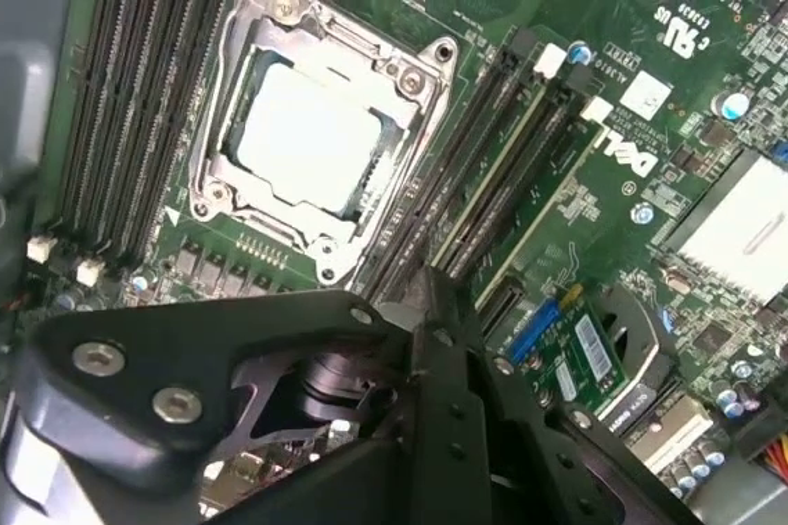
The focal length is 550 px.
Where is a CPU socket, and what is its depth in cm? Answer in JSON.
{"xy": [321, 117], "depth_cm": 18.9}
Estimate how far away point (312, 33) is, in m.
0.178
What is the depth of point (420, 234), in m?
0.214
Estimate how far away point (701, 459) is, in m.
0.255
